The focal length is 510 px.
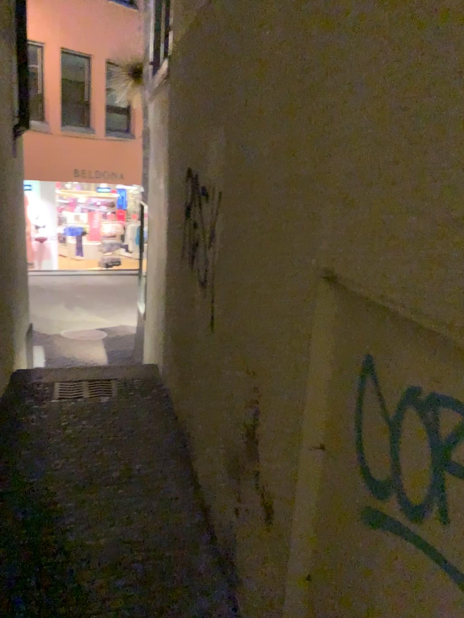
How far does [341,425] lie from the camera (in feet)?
4.49

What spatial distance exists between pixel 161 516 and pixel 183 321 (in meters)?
1.21

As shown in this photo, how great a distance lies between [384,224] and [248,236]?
903 mm

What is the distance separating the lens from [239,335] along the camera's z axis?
6.74 feet

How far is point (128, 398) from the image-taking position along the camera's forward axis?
13.7ft

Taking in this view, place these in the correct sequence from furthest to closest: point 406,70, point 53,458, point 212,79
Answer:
point 53,458, point 212,79, point 406,70

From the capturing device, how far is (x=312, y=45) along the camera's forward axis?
4.27ft

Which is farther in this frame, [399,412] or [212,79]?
[212,79]

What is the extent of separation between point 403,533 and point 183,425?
258 centimetres

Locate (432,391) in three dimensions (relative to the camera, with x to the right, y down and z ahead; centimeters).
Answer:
(39, 17, 99)

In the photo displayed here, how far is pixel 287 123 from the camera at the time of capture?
4.88 feet

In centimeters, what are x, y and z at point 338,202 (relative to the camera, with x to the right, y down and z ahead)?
(25, -23, 121)

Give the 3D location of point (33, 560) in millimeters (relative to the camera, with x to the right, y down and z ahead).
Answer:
(-905, 1185, 2363)

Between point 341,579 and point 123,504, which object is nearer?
point 341,579

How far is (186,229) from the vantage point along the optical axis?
10.6 ft

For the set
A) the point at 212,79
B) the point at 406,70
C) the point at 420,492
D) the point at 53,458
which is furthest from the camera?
the point at 53,458

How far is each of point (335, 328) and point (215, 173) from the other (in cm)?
133

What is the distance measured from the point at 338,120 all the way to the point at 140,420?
3066 mm

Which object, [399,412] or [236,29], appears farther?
[236,29]

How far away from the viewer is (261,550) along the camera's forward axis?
1758 mm

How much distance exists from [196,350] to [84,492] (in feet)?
3.31

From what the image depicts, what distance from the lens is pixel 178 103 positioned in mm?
3434

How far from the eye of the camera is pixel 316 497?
1.52m
